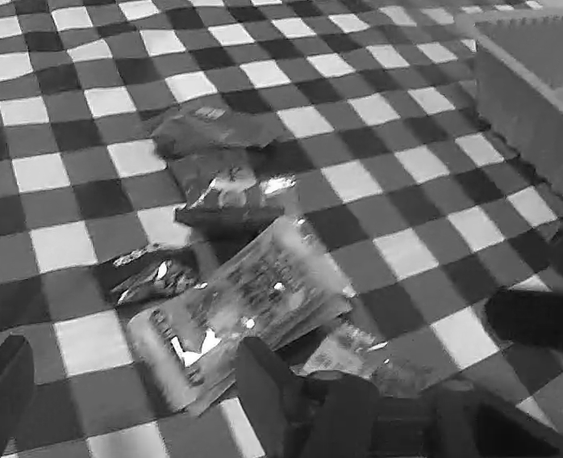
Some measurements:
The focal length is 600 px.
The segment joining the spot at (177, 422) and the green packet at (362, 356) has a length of 8.3 cm.
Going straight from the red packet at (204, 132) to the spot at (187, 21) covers 16.2 cm.
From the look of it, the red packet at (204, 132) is 31.9 cm from the camera.
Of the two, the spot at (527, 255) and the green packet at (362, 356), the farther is the spot at (527, 255).
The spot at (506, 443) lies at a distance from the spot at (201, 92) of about 33.0 cm.
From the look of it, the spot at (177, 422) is 22.7 cm from the camera.
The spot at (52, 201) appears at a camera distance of 29.2 cm.
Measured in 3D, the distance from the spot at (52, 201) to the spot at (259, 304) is 12.6 cm.
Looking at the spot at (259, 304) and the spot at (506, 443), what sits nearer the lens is the spot at (506, 443).
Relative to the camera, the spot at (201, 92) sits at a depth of 38.0 cm.
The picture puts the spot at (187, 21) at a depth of 43.8 cm.
